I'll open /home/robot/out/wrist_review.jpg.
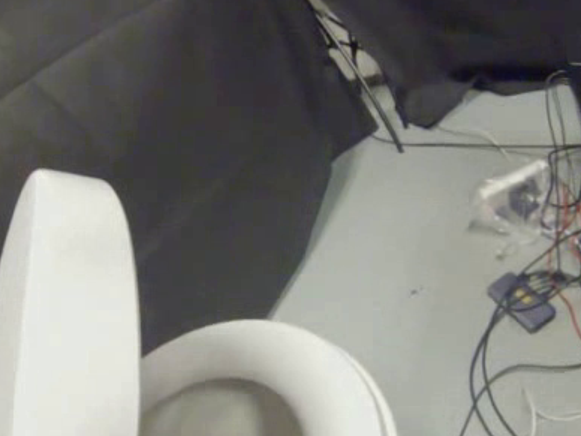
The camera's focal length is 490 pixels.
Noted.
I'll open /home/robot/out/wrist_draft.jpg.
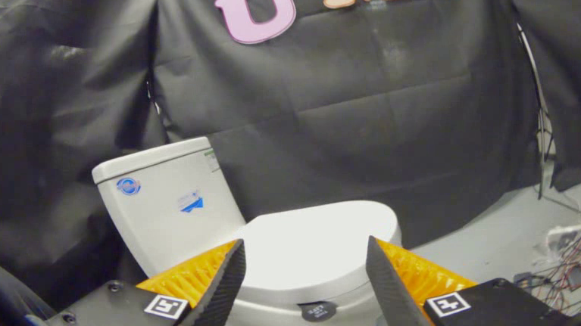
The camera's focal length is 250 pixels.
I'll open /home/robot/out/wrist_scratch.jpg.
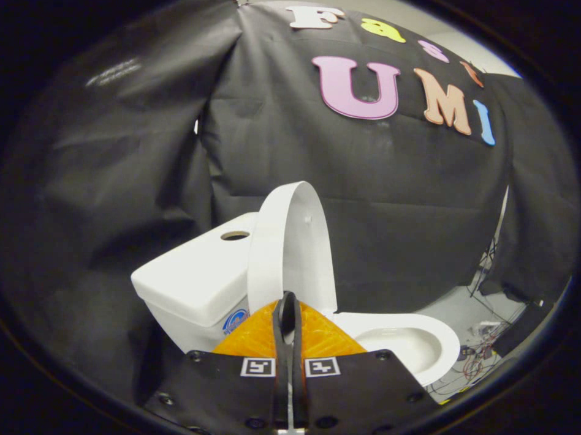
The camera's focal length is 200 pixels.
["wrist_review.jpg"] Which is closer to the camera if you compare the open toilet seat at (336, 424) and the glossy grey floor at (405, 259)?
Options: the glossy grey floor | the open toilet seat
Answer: the open toilet seat
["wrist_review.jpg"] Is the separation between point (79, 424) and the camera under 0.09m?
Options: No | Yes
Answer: No
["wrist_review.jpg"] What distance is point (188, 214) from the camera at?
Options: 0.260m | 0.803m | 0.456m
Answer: 0.803m
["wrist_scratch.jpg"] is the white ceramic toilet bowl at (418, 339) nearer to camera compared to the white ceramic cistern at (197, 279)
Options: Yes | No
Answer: No
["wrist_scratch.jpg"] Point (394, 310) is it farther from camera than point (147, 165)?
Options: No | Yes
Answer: Yes
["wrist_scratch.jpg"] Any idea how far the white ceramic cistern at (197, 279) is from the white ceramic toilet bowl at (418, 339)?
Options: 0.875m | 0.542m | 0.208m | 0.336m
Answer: 0.542m
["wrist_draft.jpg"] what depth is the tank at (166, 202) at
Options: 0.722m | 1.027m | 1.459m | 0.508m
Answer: 0.508m
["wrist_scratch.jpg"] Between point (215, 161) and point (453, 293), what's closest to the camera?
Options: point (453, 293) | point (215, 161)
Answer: point (215, 161)
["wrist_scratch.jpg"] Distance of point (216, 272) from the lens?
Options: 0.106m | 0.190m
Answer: 0.190m
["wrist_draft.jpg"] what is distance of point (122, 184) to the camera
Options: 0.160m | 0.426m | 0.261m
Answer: 0.426m
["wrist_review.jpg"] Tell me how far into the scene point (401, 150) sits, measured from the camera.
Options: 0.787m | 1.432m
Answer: 1.432m
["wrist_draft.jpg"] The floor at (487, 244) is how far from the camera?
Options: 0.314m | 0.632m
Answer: 0.632m
